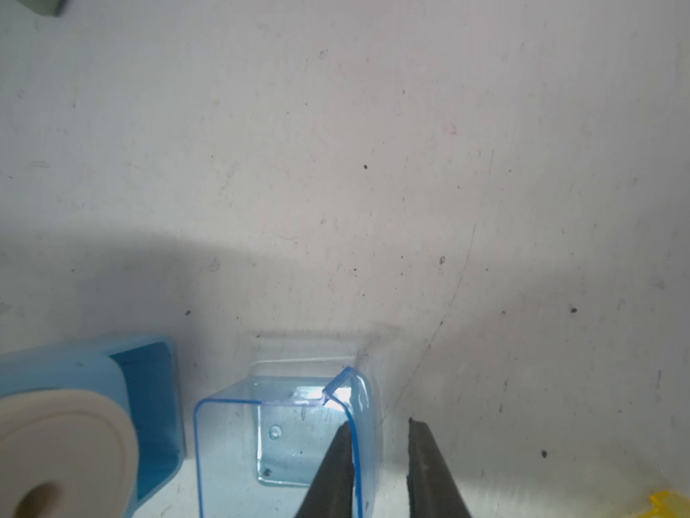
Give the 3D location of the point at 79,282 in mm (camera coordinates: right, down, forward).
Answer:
(-121, 10, 136)

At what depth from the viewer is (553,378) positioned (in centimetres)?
10.3

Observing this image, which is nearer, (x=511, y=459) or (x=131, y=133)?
(x=511, y=459)

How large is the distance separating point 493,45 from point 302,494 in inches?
7.14

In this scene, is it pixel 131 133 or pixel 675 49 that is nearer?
pixel 675 49

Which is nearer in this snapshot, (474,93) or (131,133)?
(474,93)

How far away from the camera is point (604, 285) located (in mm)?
100

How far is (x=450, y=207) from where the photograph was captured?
109 mm

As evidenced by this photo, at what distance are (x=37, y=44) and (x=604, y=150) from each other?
243 mm

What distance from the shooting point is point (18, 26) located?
0.465 ft

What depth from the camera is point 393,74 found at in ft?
0.371

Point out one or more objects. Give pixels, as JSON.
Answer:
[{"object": "clear blue tray", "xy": [288, 430]}]

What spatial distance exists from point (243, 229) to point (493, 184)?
0.328 feet

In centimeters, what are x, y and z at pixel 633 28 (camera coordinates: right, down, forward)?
(10.1, -7.6, 9.9)

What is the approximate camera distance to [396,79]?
4.44 inches

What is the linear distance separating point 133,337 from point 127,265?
3.0 cm

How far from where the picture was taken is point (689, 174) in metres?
0.095

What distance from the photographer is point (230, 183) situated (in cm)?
12.4
